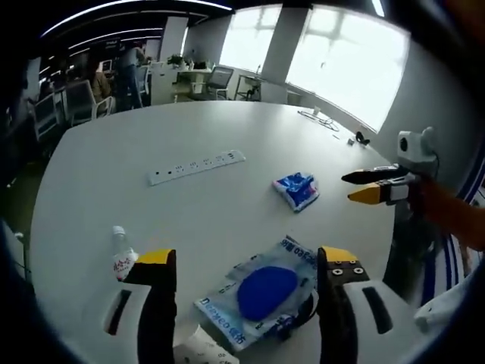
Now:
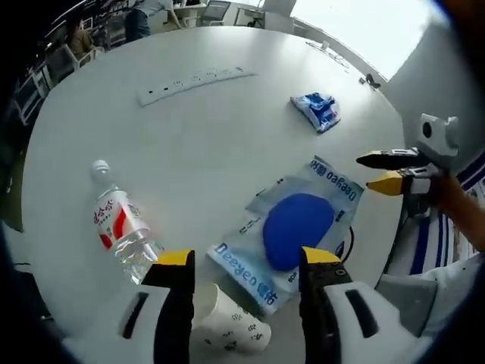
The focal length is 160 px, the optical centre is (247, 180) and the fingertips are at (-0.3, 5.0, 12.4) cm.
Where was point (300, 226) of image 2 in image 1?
[267, 290]
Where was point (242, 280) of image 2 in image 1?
[218, 323]
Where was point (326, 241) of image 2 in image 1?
[290, 301]
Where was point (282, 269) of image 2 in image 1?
[251, 319]
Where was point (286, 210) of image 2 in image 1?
[257, 278]
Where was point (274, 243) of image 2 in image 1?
[246, 300]
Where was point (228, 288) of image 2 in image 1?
[207, 329]
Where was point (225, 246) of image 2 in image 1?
[207, 300]
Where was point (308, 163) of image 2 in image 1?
[279, 242]
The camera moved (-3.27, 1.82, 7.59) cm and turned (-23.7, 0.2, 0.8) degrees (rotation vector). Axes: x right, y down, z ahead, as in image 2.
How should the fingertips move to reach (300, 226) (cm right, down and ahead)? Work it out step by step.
Same point in image 1: (267, 290)
Lens distortion: noticeable, but triangulation still works here
Corrected for the turn = (267, 290) rotated by (23.7, -0.2, -0.8) degrees = (264, 210)
Shift in x = 264 - 300 = -36 px
Pixels from centre = 264 - 247 = 17 px
Depth = (focal length · move right - pixels from centre · move ahead) / shift = (160 · (-3.27) - 17 · 7.59) / (-36) = (-523.2 - 129.03) / (-36) = -652.23 / (-36) = 18.1 cm
Right of the camera ≈ 6.5 cm
Down from the camera ≈ 5.5 cm
Offset = (right, down, depth) - fingertips = (6.5, 5.5, 18.1) - (-0.3, 5.0, 12.4) = (6.8, 0.5, 5.7) cm
Between the fingers? no
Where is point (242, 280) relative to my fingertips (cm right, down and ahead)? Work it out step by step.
Same point in image 1: (218, 323)
Lens distortion: too large to triangulate
Estimated depth ≈ 13.7 cm
Right of the camera ≈ -0.4 cm
Down from the camera ≈ 9.9 cm
Offset = (right, down, depth) - fingertips = (-0.4, 9.9, 13.7) - (-0.3, 5.0, 12.4) = (-0.1, 4.9, 1.3) cm
Between the fingers? no
